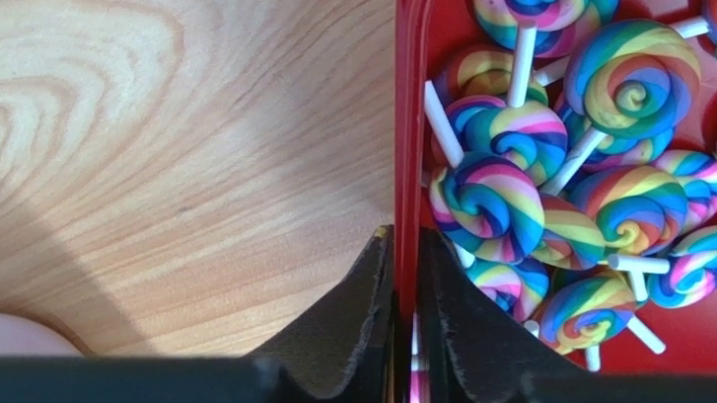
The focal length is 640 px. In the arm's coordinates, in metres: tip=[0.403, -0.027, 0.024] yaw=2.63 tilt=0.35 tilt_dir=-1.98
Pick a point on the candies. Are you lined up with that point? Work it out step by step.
Candies: pixel (632, 75)
Spot straight below the gripper: (411, 209)
Offset right in the picture: about 0.045 m
Offset up in the picture: about 0.042 m
Picture right, in the arm's axes = (cos(yaw), sin(yaw)) = (cos(2.63), sin(2.63)) = (-0.872, 0.490)
Picture up, in the arm's axes = (-sin(yaw), cos(yaw)) = (-0.490, -0.872)
Move = offset right * picture right + offset up * picture up = 0.045 * (-0.872, 0.490) + 0.042 * (-0.490, -0.872) = (-0.060, -0.015) m
New position = tip + move = (0.403, -0.027) + (-0.060, -0.015) = (0.343, -0.042) m
Length of the move = sqrt((-0.060)^2 + (-0.015)^2) = 0.062 m
Lined up (within 0.02 m)? 0.062 >= 0.02, so no
